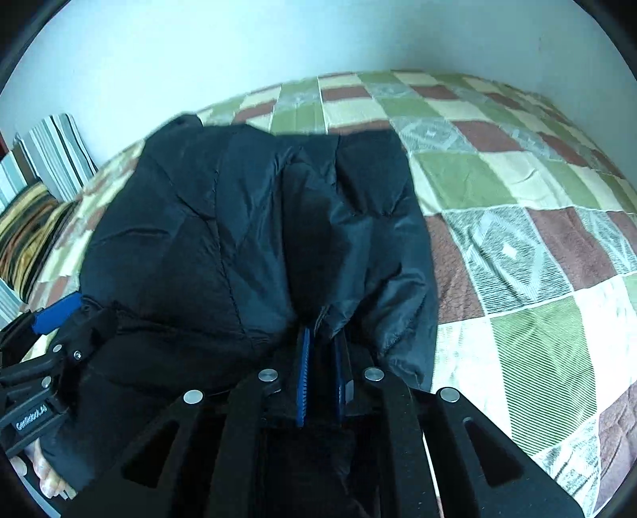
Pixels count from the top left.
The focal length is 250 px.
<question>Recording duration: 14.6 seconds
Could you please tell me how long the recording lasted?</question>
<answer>14.6 seconds</answer>
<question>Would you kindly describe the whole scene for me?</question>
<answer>A dark, puffy garment is held up by black gripper jaws in front of a bed. The bed has a green, brown and white covering, with striped fabrics at the left side. A plain pale wall is behind it.</answer>
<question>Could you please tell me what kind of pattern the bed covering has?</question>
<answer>A patchwork of squares</answer>
<question>How far is it from pixel 296,181 over to the bedspread located at 518,238 in inches?</question>
<answer>7.7 inches.</answer>
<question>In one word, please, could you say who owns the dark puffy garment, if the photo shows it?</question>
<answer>Unknown</answer>
<question>I want to know how far the bedspread located at 518,238 is from the camera. Give it in inches.</question>
<answer>6.6 inches.</answer>
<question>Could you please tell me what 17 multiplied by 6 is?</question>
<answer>17 multiplied by 6 is 102.</answer>
